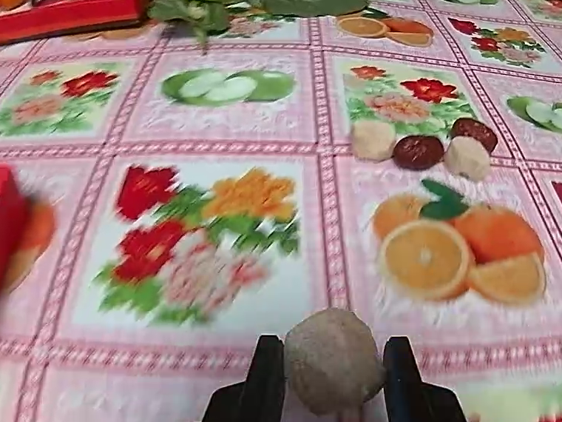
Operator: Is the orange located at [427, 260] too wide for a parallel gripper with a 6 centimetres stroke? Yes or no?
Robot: no
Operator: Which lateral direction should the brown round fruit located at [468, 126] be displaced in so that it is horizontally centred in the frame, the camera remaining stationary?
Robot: left
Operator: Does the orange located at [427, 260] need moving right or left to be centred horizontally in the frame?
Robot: left
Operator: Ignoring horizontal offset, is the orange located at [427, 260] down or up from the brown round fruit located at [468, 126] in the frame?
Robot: down
